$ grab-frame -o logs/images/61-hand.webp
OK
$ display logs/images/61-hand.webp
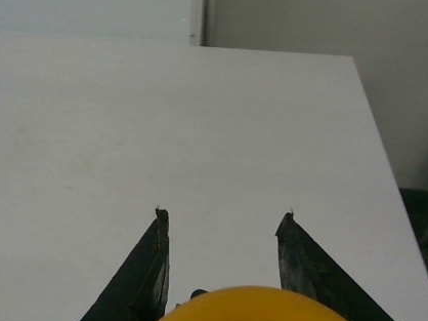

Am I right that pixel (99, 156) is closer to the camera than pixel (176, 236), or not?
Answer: No.
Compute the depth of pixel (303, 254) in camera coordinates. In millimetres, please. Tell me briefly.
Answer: 86 millimetres.
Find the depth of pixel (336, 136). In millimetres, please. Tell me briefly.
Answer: The camera is 527 millimetres from pixel (336, 136).
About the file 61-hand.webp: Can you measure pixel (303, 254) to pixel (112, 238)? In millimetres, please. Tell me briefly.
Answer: 332 millimetres
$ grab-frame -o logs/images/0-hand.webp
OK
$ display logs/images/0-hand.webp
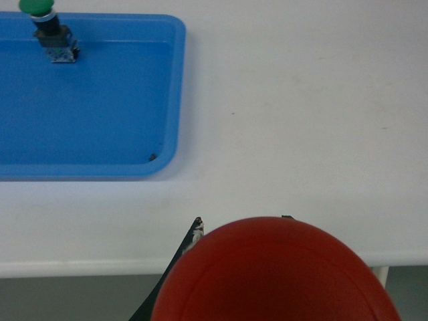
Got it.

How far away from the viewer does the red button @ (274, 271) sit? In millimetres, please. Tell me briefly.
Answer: It's 66 millimetres away.
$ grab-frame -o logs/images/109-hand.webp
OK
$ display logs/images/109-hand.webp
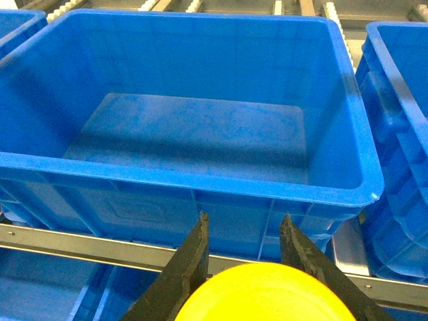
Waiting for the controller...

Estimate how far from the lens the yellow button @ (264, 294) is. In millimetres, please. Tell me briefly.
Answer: It's 62 millimetres away.
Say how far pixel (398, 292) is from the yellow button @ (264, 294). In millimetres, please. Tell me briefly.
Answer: It's about 332 millimetres.
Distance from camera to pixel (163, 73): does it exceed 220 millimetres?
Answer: Yes.
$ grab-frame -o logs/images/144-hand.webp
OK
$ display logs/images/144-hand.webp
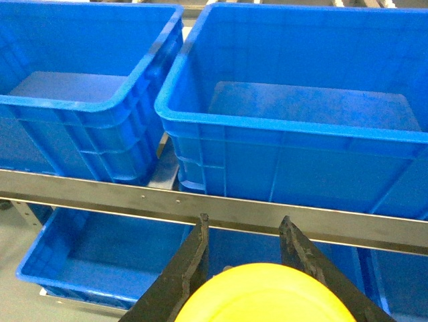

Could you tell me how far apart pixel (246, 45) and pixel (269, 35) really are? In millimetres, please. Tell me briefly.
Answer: The distance is about 47 millimetres.
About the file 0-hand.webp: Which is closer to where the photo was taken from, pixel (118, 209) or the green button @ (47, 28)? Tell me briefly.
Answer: Pixel (118, 209) is the nearer one.
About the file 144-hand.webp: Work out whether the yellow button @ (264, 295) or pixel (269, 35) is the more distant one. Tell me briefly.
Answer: pixel (269, 35)
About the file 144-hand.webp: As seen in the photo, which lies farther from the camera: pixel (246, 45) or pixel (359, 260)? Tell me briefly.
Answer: Pixel (359, 260) is the farther one.
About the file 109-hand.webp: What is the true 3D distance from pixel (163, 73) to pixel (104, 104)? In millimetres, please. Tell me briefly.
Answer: It comes to 136 millimetres.
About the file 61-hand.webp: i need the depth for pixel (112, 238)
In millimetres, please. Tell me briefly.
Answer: I'd say 391 millimetres.
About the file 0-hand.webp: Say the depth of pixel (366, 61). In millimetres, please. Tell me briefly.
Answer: Approximately 396 millimetres.
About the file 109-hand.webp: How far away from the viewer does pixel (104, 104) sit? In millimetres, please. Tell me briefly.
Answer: Somewhere near 530 millimetres.
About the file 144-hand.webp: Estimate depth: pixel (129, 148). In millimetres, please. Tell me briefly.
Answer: Maybe 366 millimetres.
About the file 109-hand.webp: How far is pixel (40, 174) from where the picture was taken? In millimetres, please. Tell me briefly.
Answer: 233 millimetres, roughly.
